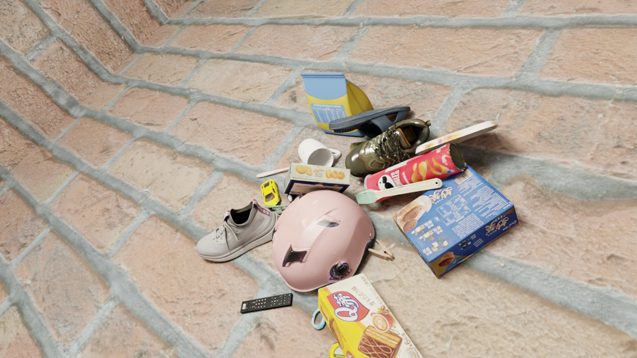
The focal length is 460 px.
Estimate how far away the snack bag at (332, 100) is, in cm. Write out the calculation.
Endpoints: (308, 105), (372, 105)
Actual size ≈ 18.1 cm
Apparent size = 372 - 308 = 64 px
Distance from the camera = focal length * actual size / apparent size = 460 * 18.1 / 64 = 130.1 cm
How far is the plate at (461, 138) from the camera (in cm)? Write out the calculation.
Endpoints: (414, 152), (498, 123)
Actual size ≈ 20.3 cm
Apparent size = sqrt((498 - 414)^2 + (152 - 123)^2) = 89 px
Distance from the camera = focal length * actual size / apparent size = 460 * 20.3 / 89 = 104.9 cm
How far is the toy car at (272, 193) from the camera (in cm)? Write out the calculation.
Endpoints: (267, 180), (274, 207)
Actual size ≈ 8.1 cm
Apparent size = sqrt((274 - 267)^2 + (207 - 180)^2) = 28 px
Distance from the camera = focal length * actual size / apparent size = 460 * 8.1 / 28 = 133.1 cm
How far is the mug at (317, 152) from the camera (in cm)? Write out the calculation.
Endpoints: (298, 146), (334, 163)
Actual size ≈ 11.2 cm
Apparent size = sqrt((334 - 298)^2 + (163 - 146)^2) = 40 px
Distance from the camera = focal length * actual size / apparent size = 460 * 11.2 / 40 = 128.8 cm
